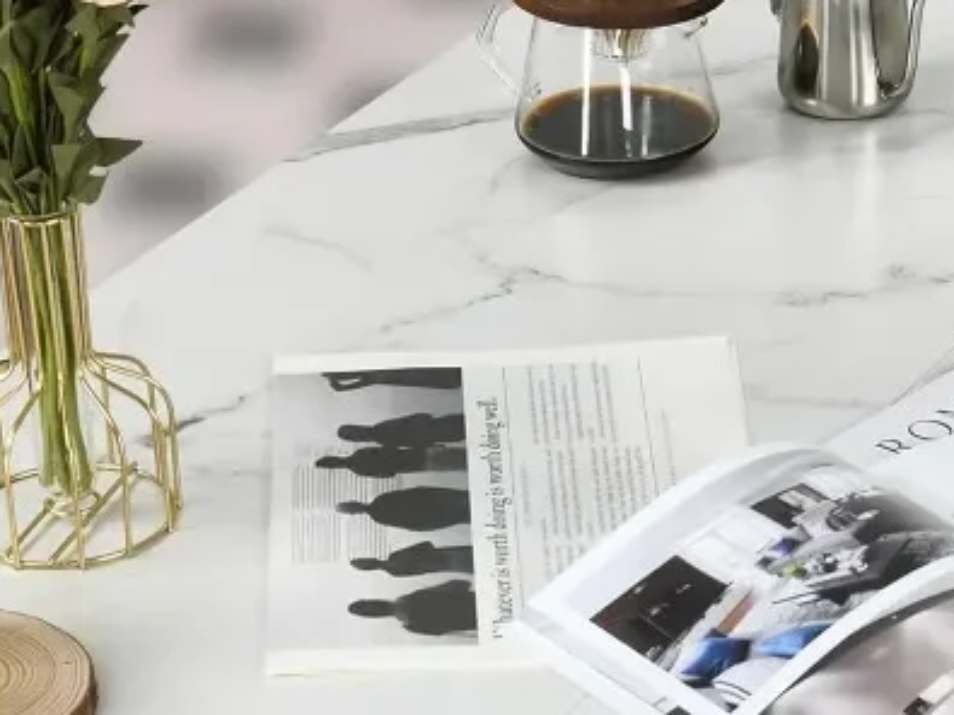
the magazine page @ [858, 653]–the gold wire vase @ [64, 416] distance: 1.2 feet
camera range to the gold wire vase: 6.7 feet
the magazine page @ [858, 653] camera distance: 6.3 feet
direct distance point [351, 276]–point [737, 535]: 1.3 feet
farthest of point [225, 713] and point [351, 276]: Point [351, 276]
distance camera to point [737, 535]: 6.5 feet
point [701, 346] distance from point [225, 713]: 1.3 feet
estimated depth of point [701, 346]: 7.3 feet
